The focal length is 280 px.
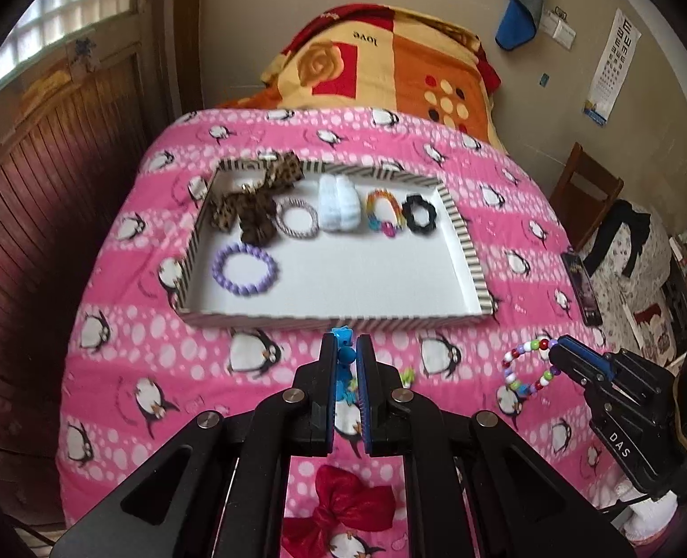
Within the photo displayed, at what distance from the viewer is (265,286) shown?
0.911 feet

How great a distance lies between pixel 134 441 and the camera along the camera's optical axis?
16.8 cm

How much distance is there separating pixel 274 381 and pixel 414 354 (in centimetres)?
14.2

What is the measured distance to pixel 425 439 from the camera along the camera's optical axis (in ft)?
0.189

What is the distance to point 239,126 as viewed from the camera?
16.00 inches

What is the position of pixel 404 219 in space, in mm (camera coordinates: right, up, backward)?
(83, 82, -368)

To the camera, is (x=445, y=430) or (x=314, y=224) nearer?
(x=445, y=430)

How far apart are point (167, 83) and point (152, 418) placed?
716 millimetres

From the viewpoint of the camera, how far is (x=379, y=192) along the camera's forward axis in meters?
0.385

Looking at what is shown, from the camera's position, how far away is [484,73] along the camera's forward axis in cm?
51.7

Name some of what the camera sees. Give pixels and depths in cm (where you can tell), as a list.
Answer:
- multicoloured bead bracelet (529, 366)
- black scrunchie (419, 215): 38.2 cm
- lilac bead bracelet (244, 270)
- fluffy pale-blue scrunchie (339, 203): 31.6 cm

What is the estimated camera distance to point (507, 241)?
0.402m

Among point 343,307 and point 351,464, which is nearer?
point 351,464

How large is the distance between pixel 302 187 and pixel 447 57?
515mm

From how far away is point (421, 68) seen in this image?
18.38 inches

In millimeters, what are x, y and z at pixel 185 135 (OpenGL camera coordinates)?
(-273, 249, -372)

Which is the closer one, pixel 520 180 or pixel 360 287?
pixel 360 287

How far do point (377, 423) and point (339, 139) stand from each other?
445 mm
